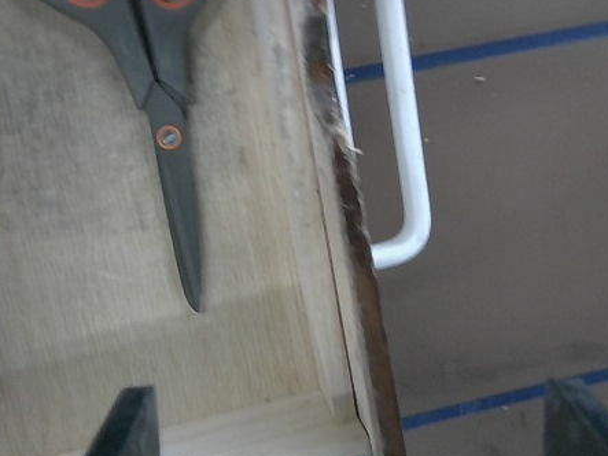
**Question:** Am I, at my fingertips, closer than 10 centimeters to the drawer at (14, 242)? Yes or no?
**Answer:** No.

